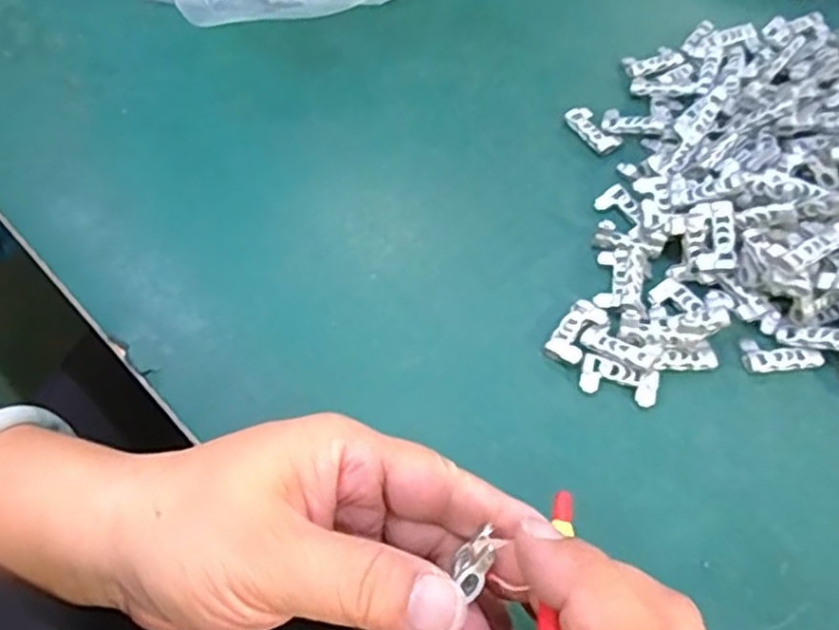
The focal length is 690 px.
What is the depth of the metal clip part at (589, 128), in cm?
35.8
